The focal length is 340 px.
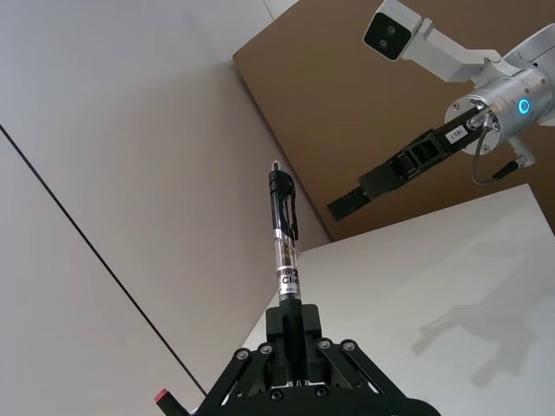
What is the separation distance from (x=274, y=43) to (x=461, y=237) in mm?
569

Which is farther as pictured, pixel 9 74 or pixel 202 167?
pixel 202 167

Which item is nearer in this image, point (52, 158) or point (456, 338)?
point (456, 338)

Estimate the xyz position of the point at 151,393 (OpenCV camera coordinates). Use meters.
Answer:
(-0.179, 0.266, 0.473)

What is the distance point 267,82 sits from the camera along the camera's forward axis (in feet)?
2.73

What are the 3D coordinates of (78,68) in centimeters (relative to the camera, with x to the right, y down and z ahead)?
(-32.2, -21.6, 54.2)

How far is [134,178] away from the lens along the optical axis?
56.2 centimetres

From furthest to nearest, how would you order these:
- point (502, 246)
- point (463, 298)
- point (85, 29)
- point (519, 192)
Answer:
point (519, 192) → point (85, 29) → point (502, 246) → point (463, 298)

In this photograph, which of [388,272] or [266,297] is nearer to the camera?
[388,272]

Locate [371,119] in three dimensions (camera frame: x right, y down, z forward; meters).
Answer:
(0.204, -0.185, 0.753)

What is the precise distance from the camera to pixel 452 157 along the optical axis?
0.72 m

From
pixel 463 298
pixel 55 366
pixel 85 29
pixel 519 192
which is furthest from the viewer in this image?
pixel 519 192

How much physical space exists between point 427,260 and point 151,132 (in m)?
0.54

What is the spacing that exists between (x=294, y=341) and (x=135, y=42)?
66.9cm

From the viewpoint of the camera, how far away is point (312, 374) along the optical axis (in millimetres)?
156

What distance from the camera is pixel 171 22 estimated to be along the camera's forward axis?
73.8 centimetres

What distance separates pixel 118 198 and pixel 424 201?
644 millimetres

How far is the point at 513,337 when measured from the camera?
0.37 meters

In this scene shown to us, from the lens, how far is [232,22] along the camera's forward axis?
93.5 cm

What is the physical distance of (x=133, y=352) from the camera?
0.47 m

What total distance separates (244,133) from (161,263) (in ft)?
1.33

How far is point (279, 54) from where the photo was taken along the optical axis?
2.578 ft

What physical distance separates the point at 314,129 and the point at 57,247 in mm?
585
